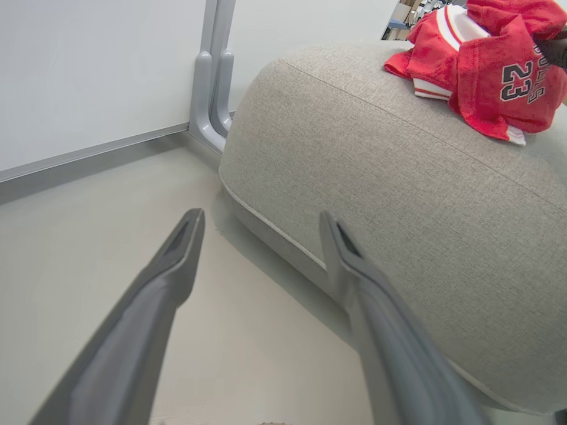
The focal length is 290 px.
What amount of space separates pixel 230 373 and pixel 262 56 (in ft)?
2.301

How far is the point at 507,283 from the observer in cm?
30.1

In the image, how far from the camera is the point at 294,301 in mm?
490

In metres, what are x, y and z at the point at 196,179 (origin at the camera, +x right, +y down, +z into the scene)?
(-0.194, -0.074, 0.626)

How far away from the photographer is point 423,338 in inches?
2.58

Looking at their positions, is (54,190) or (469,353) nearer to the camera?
(469,353)

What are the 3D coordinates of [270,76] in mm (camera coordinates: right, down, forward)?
(-16, -180, 373)

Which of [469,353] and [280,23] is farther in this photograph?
[280,23]

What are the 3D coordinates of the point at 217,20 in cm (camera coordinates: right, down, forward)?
(-12.9, -38.4, 54.4)

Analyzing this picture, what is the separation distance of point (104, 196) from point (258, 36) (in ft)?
1.651

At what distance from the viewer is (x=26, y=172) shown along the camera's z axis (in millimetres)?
408

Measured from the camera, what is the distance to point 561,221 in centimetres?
28.0

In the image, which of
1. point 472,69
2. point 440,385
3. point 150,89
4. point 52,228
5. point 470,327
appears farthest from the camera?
point 150,89

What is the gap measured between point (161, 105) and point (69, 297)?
38.7 cm

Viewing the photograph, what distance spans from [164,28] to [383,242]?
48.7 cm

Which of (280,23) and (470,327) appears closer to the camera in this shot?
(470,327)

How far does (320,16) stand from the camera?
81.3cm

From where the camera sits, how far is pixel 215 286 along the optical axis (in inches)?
18.07

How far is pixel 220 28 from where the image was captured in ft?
1.832

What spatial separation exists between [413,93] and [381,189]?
11.9 centimetres

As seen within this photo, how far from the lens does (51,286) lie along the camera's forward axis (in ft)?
1.197

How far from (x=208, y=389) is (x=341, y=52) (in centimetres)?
47.1

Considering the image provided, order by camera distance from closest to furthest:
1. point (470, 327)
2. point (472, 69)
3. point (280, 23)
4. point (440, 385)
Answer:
1. point (440, 385)
2. point (472, 69)
3. point (470, 327)
4. point (280, 23)
